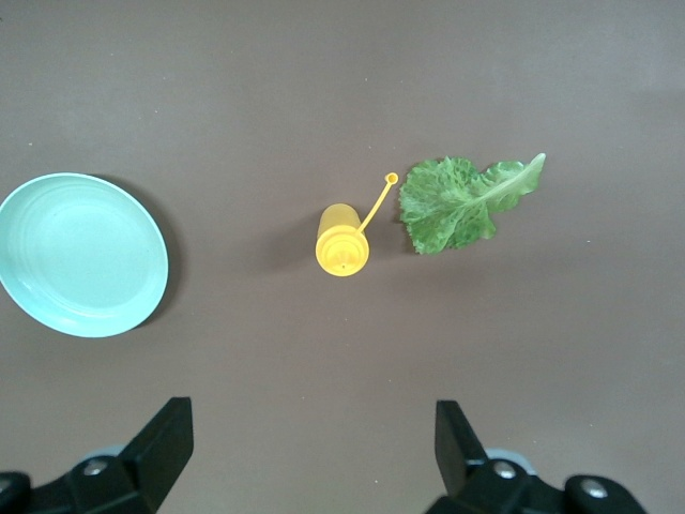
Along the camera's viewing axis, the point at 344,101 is 46.7 cm out.
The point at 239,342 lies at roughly 54.3 cm from the camera.
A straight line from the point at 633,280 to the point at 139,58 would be 65.9 cm long.
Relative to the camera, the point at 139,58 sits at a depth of 44.8 cm.
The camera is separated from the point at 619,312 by 55.3 cm.
